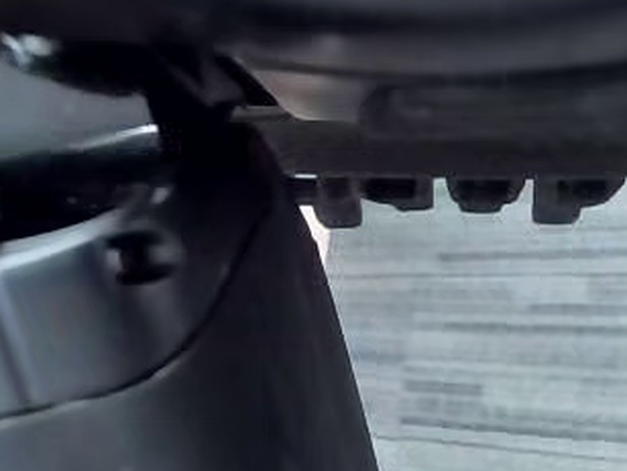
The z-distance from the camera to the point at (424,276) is 70.6cm.
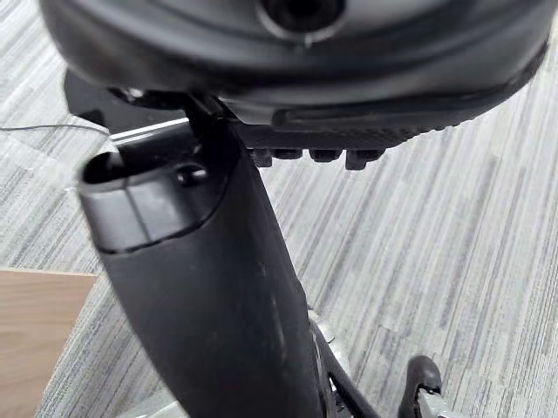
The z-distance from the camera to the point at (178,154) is 5.3cm.
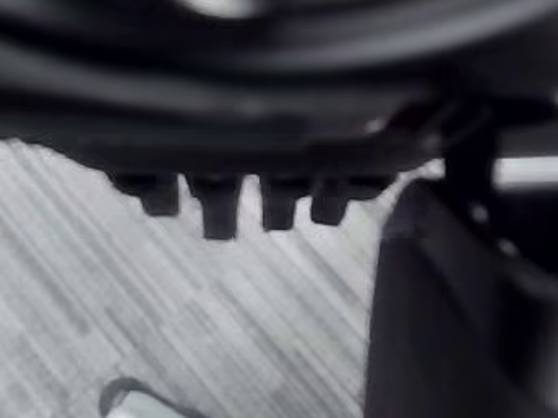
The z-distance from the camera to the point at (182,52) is 5.7cm.
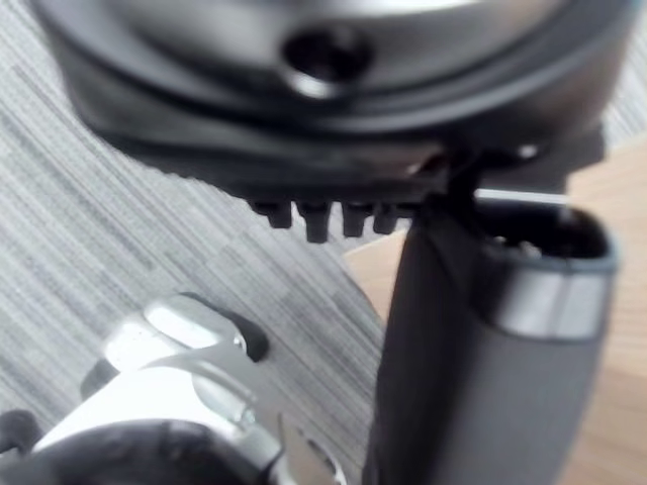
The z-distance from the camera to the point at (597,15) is 4.0cm.
